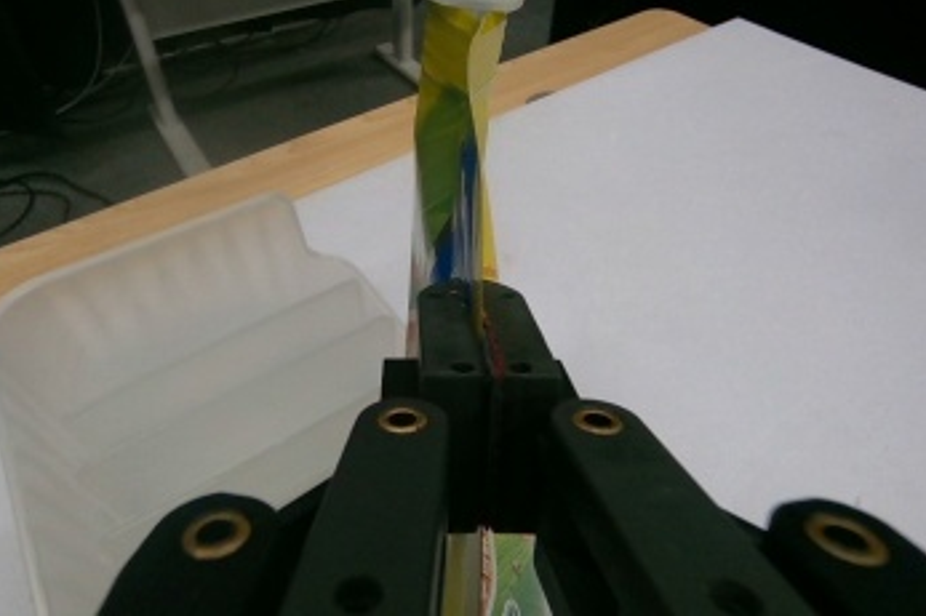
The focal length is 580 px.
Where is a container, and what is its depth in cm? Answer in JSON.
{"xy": [182, 356], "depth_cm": 27.3}
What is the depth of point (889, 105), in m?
0.466
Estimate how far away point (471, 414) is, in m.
0.082
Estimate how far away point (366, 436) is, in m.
0.070
